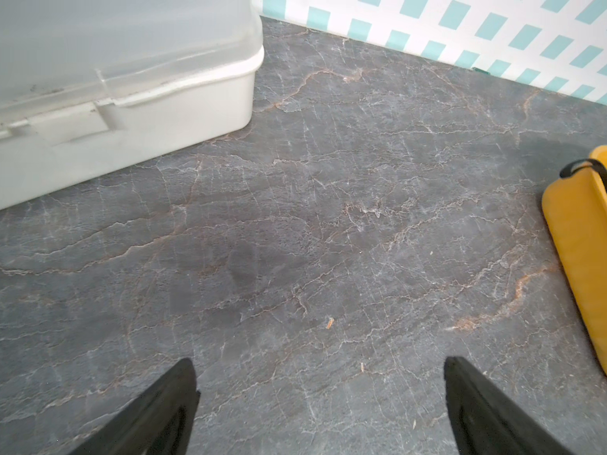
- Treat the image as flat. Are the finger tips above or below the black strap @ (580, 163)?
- Below
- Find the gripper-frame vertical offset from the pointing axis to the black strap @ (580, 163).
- 0.022 m up
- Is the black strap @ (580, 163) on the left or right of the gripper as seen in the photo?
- Right
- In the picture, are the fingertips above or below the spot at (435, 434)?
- Above
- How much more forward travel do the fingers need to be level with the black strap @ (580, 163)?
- Approx. 0.204 m
